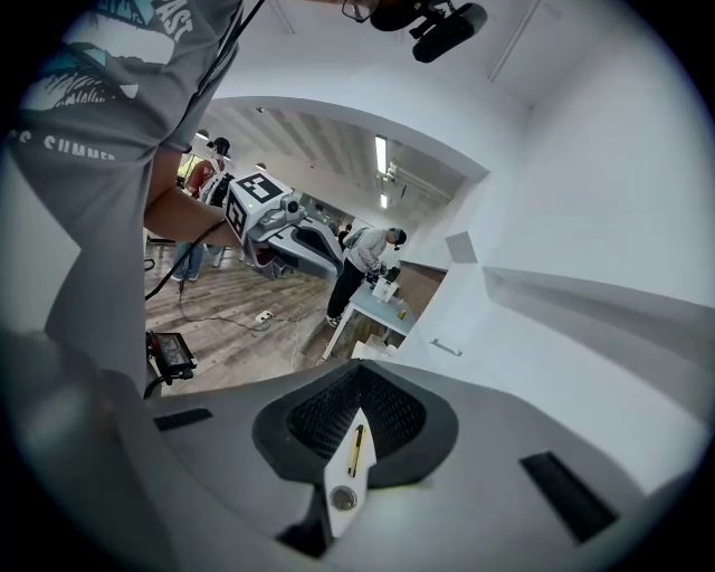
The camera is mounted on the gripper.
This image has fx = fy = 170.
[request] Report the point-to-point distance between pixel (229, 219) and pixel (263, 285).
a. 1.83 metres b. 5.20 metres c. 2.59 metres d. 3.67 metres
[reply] c. 2.59 metres
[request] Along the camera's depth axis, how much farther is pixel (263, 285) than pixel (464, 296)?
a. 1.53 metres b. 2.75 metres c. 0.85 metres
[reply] a. 1.53 metres
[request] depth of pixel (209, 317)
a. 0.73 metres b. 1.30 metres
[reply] b. 1.30 metres
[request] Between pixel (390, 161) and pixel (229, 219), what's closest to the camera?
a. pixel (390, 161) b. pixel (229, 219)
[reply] b. pixel (229, 219)
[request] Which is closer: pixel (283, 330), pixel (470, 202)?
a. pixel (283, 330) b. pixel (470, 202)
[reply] b. pixel (470, 202)
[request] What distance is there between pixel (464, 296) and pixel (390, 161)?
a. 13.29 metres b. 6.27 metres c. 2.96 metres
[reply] c. 2.96 metres
